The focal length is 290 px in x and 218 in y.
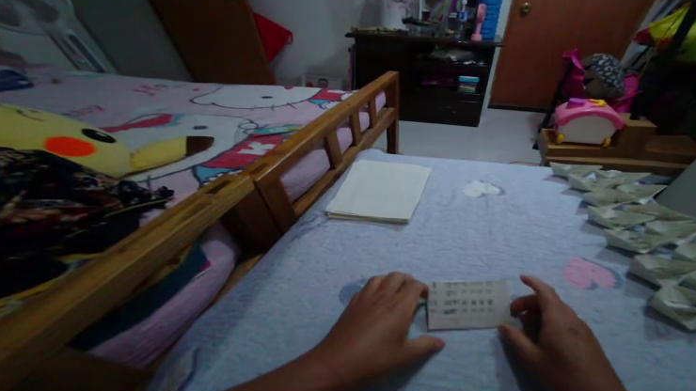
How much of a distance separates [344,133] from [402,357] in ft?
2.238

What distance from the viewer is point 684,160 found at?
0.818 metres

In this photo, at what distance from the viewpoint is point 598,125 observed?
2.911 feet

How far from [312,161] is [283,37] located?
2306 millimetres

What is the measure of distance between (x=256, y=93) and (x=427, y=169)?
3.320 ft

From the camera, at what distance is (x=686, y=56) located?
977 millimetres

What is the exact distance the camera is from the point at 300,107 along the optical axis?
44.50 inches

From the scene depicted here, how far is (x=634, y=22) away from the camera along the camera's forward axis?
143.1 cm

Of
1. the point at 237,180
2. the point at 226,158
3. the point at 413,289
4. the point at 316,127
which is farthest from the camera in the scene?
the point at 226,158

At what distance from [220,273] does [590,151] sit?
4.264ft

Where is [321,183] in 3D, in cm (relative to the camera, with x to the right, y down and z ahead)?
(-5.5, -4.2, 74.4)

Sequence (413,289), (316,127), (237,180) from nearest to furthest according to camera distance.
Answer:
(413,289)
(237,180)
(316,127)

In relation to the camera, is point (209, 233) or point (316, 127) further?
point (316, 127)

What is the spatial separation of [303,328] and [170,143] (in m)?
0.738

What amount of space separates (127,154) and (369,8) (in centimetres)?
185.1

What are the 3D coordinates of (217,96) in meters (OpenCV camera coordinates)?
(-0.501, -0.537, 1.316)

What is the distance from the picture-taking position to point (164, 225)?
0.402m

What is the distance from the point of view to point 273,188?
1.771 feet

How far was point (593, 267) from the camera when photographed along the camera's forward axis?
1.128 feet

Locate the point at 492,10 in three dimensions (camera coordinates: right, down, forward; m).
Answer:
(0.789, -1.393, 1.375)

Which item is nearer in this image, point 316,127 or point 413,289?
point 413,289

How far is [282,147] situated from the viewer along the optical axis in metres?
0.583
